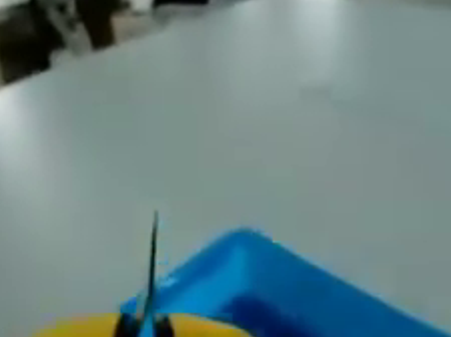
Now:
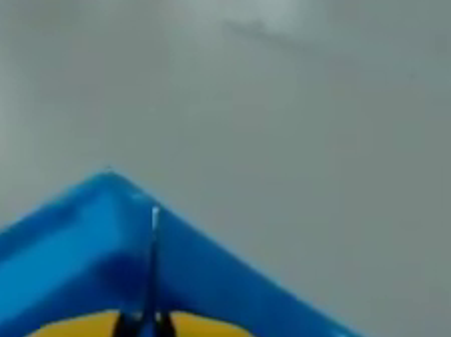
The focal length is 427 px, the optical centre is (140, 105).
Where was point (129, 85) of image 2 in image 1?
[222, 150]
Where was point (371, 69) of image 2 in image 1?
[430, 122]
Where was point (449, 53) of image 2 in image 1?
out of view
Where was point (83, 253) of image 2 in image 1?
[214, 297]
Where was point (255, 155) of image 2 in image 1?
[341, 207]
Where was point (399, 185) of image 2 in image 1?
out of view
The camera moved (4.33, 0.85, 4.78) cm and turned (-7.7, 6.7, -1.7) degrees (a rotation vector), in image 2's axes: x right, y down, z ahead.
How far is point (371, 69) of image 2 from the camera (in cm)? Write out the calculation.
Same point in image 1: (430, 122)
Lens distortion: too large to triangulate
Estimated depth ≈ 39.1 cm
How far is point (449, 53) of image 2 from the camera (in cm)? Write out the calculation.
Same point in image 1: out of view, so can't triangulate
Estimated depth ≈ 40.8 cm
